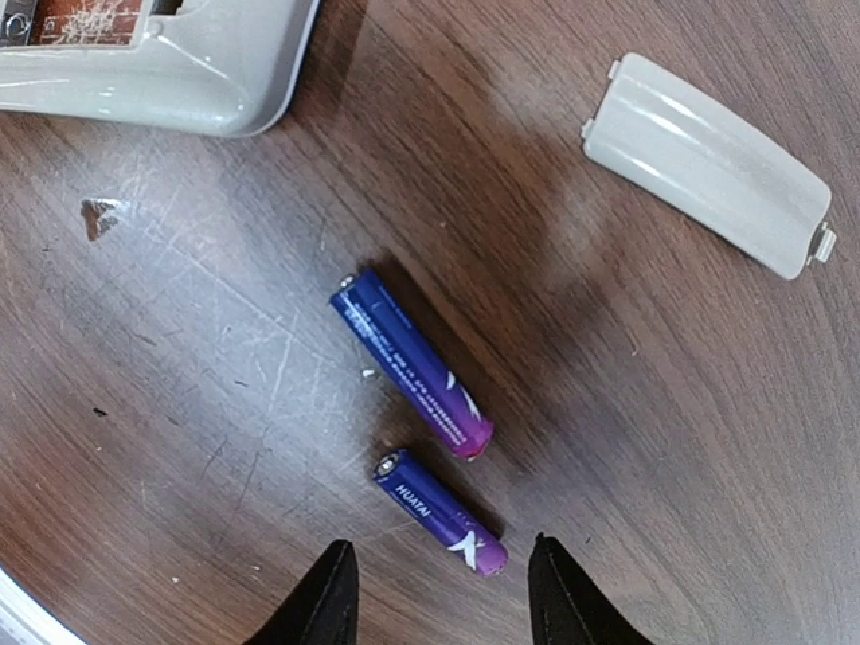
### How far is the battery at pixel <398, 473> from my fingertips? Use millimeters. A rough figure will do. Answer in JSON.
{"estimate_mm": 24}

